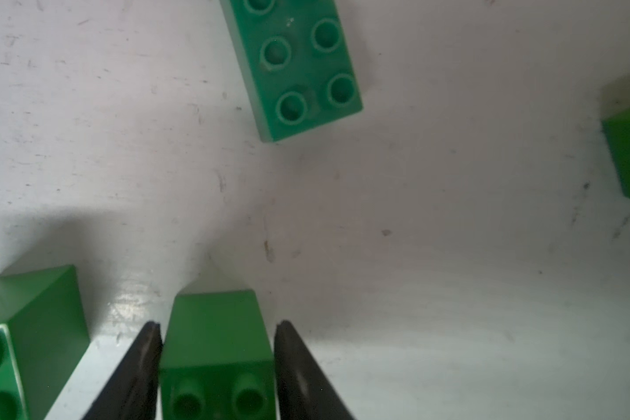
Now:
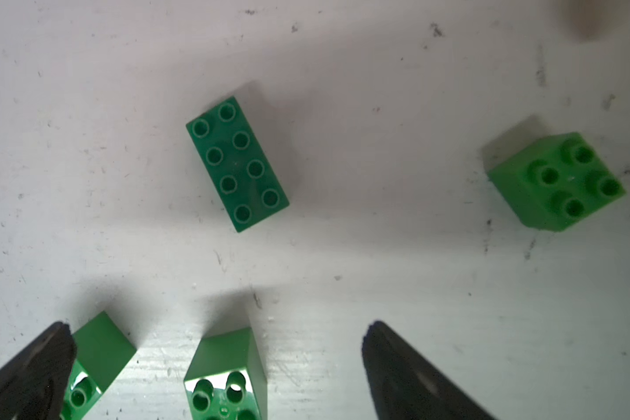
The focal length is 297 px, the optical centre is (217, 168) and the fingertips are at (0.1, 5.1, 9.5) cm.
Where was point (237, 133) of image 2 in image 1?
out of view
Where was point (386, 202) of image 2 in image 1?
[474, 136]
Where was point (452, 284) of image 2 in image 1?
[528, 255]
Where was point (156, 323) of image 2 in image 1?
[108, 268]
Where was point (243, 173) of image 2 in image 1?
[305, 39]
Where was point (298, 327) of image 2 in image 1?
[321, 295]
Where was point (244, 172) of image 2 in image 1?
[306, 38]
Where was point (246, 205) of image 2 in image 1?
[300, 95]
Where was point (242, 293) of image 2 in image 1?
[248, 238]
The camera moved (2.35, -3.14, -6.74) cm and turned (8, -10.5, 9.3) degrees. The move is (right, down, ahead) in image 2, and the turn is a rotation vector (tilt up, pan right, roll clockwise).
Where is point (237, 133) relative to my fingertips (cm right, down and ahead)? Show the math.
Same point in image 1: out of view, so can't triangulate
Estimated depth ≈ 15.7 cm
Right of the camera ≈ 1.1 cm
Down from the camera ≈ -1.7 cm
Offset = (right, down, depth) − fingertips = (1.1, -1.7, 15.7) − (0.1, 5.1, 9.5) = (1.0, -6.8, 6.2) cm
Would the fingertips close on that exact spot? no
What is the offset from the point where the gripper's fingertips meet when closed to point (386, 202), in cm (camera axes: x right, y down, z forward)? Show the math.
Same point in image 1: (474, 136)
Lens distortion: small
With the camera's turn undone = (474, 136) rotated by (-8, 10.5, -9.3) degrees = (575, 122)
Disparity in x = 575 − 386 = 189 px
Pixels from centre = 575 − 217 = 358 px
Depth = (focal length × move right − pixels from centre × move ahead) ÷ disparity = (297 × 2.35 − 358 × (-6.74)) ÷ 189 = (697.95 − (-2412.92)) ÷ 189 = 3110.87 ÷ 189 = 16.5 cm
Right of the camera = (x − centre x) × depth ÷ focal length = (386 − 217) × 16.5 ÷ 297 = 9.4 cm
Down from the camera = (y − centre y) × depth ÷ focal length = (202 − 168) × 16.5 ÷ 297 = 1.9 cm
Offset = (right, down, depth) − fingertips = (9.4, 1.9, 16.5) − (0.1, 5.1, 9.5) = (9.3, -3.2, 7.0) cm
Would the fingertips close on that exact spot? no
